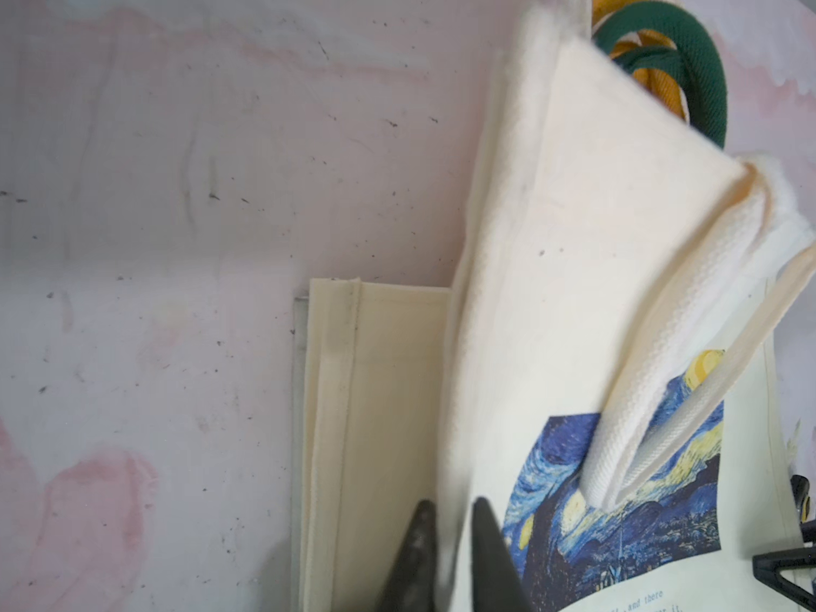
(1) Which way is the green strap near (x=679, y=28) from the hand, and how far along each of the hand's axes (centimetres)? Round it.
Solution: 12 right, then 13 up, then 17 forward
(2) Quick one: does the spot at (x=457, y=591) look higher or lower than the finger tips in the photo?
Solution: lower
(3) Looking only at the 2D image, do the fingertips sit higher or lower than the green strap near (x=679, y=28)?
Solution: lower
